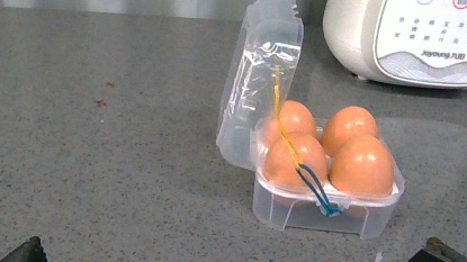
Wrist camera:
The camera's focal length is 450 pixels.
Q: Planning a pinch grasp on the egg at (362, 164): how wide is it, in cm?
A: 3.9 centimetres.
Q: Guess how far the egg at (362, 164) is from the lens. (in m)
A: 0.292 metres.
